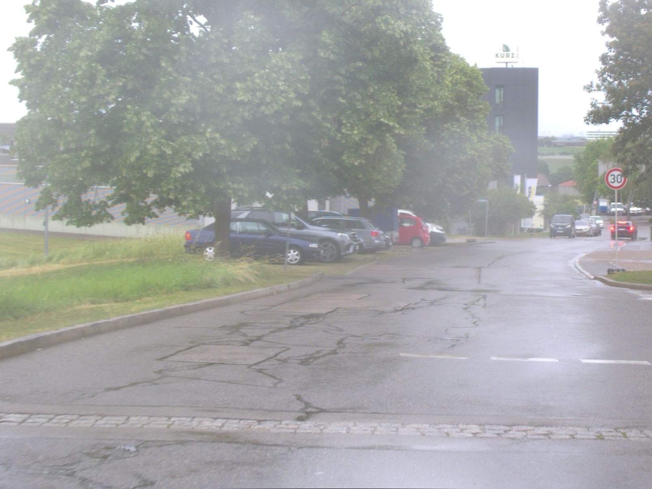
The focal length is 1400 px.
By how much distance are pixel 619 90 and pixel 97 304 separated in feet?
51.1

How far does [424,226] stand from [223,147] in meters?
37.3

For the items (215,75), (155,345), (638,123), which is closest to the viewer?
(155,345)

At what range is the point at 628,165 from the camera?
126 ft

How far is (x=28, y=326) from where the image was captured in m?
16.5

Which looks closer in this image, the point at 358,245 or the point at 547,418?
the point at 547,418

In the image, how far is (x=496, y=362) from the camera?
49.0 feet

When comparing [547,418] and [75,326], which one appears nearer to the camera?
[547,418]

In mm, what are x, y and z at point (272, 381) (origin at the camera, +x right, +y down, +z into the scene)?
(-488, 1240, 12713)

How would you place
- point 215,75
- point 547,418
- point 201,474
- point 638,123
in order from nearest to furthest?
point 201,474
point 547,418
point 215,75
point 638,123

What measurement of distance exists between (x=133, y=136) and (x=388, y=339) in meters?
14.4

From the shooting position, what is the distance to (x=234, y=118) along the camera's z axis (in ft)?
95.8

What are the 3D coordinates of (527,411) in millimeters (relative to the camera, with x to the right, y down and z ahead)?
(1636, 1346, 11308)

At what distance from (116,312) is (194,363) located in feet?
15.4

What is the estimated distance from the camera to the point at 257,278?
88.9 feet

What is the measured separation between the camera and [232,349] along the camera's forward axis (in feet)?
49.3

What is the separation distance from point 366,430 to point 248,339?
648cm

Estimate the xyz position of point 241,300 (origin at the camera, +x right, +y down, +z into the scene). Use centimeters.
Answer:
(-131, 86, 2159)

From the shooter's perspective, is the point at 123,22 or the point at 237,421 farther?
the point at 123,22

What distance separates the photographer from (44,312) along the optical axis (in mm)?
18050

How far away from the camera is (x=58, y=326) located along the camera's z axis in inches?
646

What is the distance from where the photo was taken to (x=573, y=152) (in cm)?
3886

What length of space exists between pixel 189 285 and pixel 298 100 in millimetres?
6958
